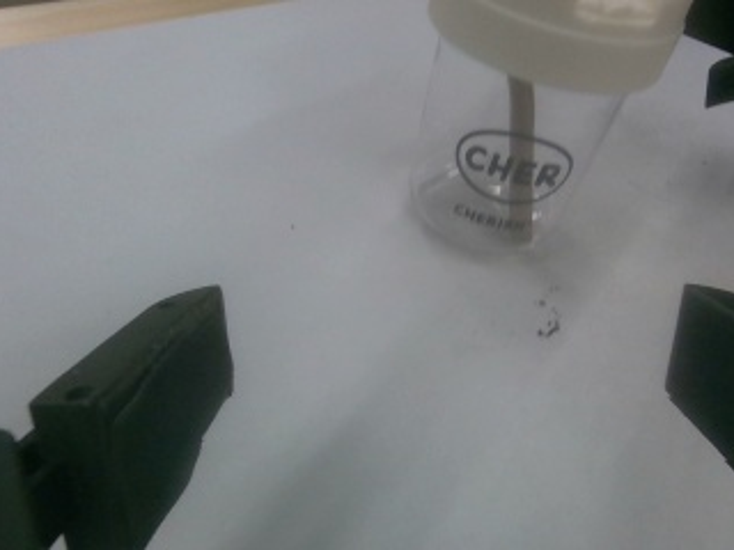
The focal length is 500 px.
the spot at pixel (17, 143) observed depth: 0.233 m
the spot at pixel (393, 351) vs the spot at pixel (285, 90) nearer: the spot at pixel (393, 351)
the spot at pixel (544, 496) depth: 0.150 m
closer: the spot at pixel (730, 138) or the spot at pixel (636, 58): the spot at pixel (636, 58)
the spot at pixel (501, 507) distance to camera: 0.147 m
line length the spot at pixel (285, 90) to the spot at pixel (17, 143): 0.134 m
